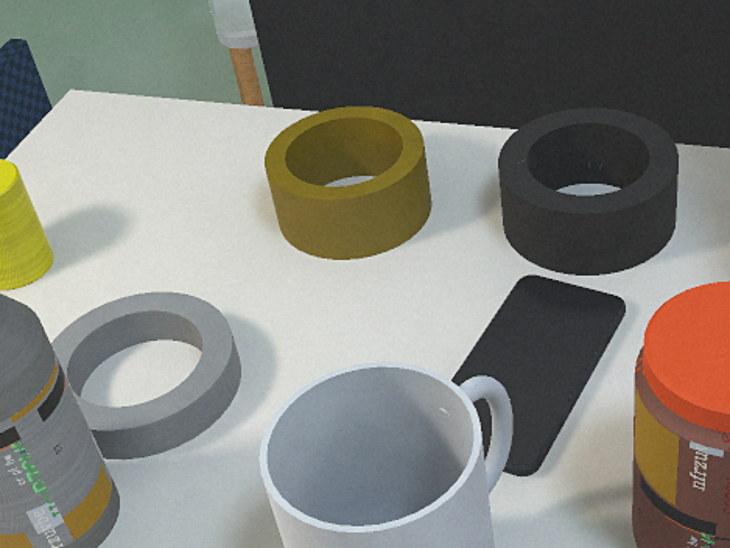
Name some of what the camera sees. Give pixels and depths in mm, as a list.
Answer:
- mug [379, 472]: 556 mm

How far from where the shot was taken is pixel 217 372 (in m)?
0.654

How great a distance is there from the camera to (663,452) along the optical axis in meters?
0.476

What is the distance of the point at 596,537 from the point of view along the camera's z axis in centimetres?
56.1

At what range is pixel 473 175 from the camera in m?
0.800

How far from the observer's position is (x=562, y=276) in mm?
709

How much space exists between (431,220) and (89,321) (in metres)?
0.223

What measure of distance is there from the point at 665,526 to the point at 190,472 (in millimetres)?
259

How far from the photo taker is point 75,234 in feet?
2.658

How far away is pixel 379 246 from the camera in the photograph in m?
0.746

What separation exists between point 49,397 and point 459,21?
74.0cm

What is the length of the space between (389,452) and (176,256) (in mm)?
282

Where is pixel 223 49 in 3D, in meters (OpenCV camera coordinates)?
(-0.320, -0.513, 2.742)

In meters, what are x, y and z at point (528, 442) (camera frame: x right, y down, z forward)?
(0.085, 0.088, 0.603)

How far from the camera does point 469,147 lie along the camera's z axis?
0.825 meters
